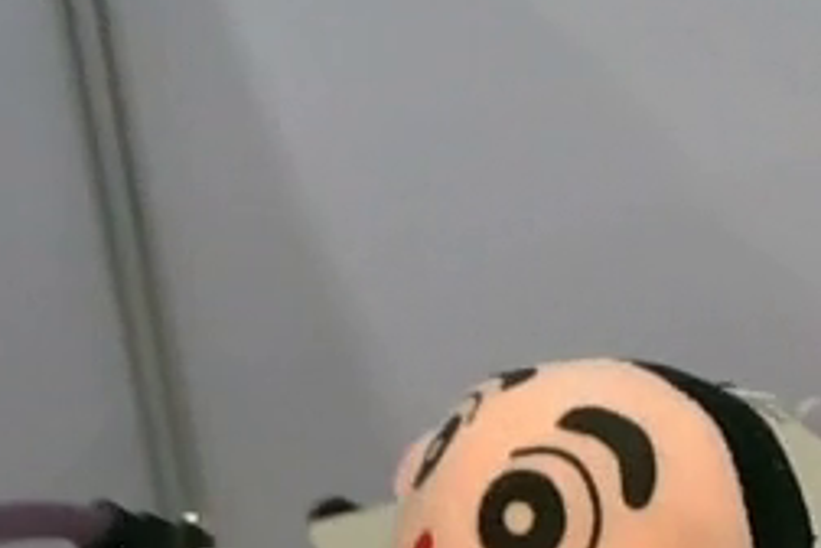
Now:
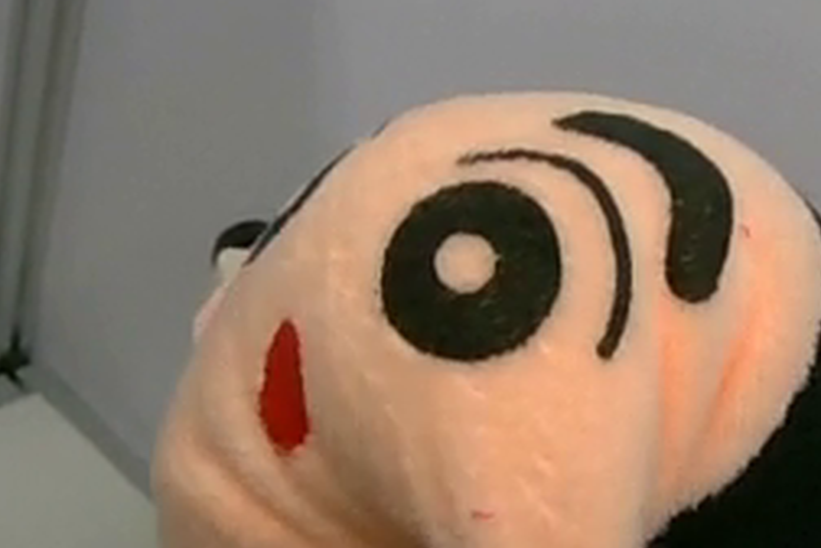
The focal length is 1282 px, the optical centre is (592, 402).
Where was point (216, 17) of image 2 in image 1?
[279, 357]
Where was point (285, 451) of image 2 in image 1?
moved
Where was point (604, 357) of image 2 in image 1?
moved
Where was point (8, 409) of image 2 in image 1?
out of view
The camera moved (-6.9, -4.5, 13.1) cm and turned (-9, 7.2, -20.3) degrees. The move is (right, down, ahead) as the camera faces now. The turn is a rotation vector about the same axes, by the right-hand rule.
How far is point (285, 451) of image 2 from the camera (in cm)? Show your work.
Same point in image 1: it moved, so can't triangulate
Depth ≈ 14.4 cm
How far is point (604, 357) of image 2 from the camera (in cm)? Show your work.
Same point in image 1: it moved, so can't triangulate
Depth ≈ 13.0 cm
